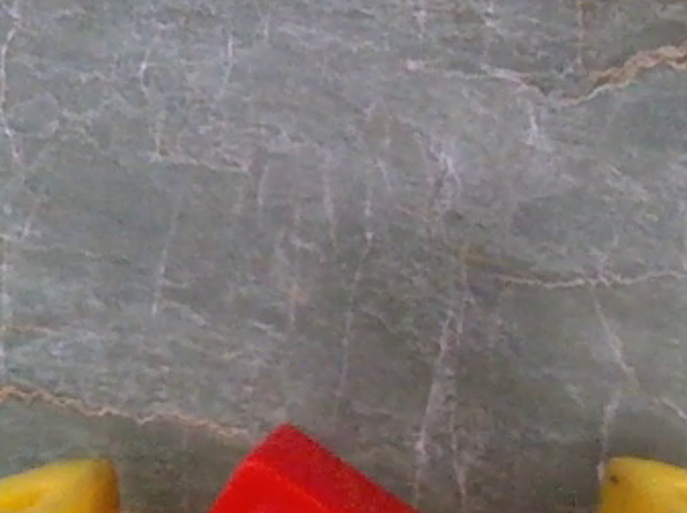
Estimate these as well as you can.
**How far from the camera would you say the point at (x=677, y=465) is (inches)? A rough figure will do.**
Looks like 4 in.

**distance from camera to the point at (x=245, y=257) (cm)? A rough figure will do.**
Around 10 cm.

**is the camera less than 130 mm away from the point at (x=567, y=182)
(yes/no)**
yes

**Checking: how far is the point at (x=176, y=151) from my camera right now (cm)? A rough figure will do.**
Depth: 10 cm.

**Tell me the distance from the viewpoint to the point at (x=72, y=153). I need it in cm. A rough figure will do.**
10 cm or so.

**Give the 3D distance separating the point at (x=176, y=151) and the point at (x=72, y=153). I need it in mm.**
Straight line: 14 mm.

